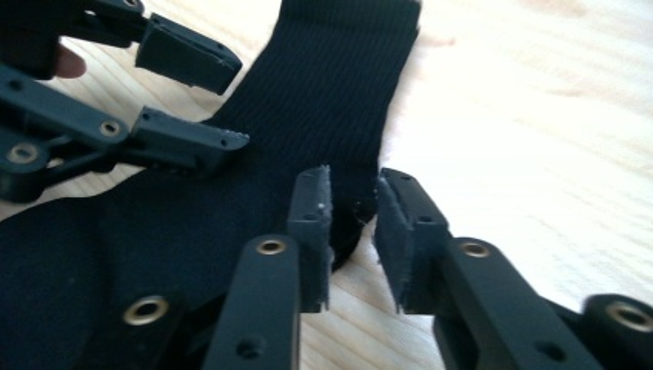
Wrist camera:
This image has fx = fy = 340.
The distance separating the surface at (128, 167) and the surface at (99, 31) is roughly 5.7 cm.
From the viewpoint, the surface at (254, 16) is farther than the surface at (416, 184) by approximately 11.6 cm.
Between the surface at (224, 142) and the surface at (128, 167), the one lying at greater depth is the surface at (128, 167).
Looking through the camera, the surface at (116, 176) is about 15.1 cm away.
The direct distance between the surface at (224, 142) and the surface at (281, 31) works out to 10.5 cm.
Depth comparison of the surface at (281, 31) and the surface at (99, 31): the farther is the surface at (281, 31).
